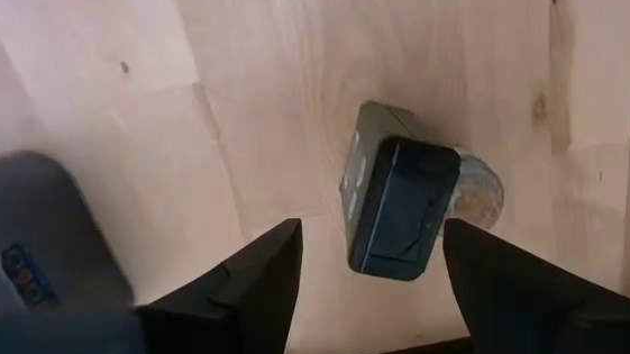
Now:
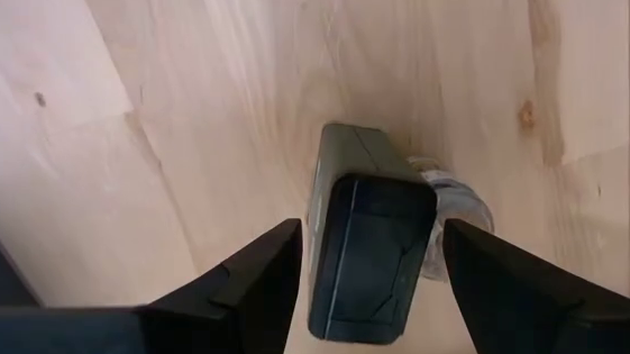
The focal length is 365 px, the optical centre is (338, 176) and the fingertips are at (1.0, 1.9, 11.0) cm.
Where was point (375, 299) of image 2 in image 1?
[404, 241]
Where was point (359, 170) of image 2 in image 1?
[400, 135]
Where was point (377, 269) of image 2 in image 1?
[409, 215]
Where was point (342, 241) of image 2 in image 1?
[383, 190]
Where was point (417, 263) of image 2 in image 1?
[440, 215]
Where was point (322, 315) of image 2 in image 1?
[361, 251]
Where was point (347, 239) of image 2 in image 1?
[387, 189]
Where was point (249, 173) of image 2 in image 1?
[294, 142]
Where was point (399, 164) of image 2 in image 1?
[431, 134]
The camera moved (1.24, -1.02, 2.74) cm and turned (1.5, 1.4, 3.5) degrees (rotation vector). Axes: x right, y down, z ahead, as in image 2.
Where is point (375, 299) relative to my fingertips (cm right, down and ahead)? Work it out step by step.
Same point in image 1: (404, 241)
Lens distortion: small
Without the rotation = (404, 241) rotated by (-1.5, -1.4, -3.5) degrees = (399, 247)
Disparity in y = 247 - 299 = -52 px
Pixels from centre = 247 - 176 = 71 px
Depth = (focal length * move down - pixels from centre * move ahead) / disparity = (365 * (-1.02) - 71 * 2.74) / (-52) = (-372.3 - 194.54) / (-52) = -566.84 / (-52) = 10.9 cm
Right of the camera = (x - centre x) * depth / focal length = (375 - 338) * 10.9 / 365 = 1.1 cm
Down from the camera = (y - centre y) * depth / focal length = (299 - 176) * 10.9 / 365 = 3.7 cm
From the fingertips = (right, down, depth) - fingertips = (1.1, 3.7, 10.9) - (1.0, 1.9, 11.0) = (0.1, 1.8, -0.1) cm
Would the fingertips close on that exact spot? maybe
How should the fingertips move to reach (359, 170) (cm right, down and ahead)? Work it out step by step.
Same point in image 1: (400, 135)
Lens distortion: small
Without the rotation = (400, 135) rotated by (-1.5, -1.4, -3.5) degrees = (388, 141)
Disparity in x = 388 - 359 = 29 px
Pixels from centre = 388 - 338 = 50 px
Depth = (focal length * move right - pixels from centre * move ahead) / disparity = (365 * 1.24 - 50 * 2.74) / 29 = (452.6 - 137) / 29 = 315.6 / 29 = 10.9 cm
Right of the camera = (x - centre x) * depth / focal length = (359 - 338) * 10.9 / 365 = 0.6 cm
Down from the camera = (y - centre y) * depth / focal length = (170 - 176) * 10.9 / 365 = -0.2 cm
From the fingertips = (right, down, depth) - fingertips = (0.6, -0.2, 10.9) - (1.0, 1.9, 11.0) = (-0.4, -2.1, -0.1) cm
Would the fingertips close on that exact spot? no
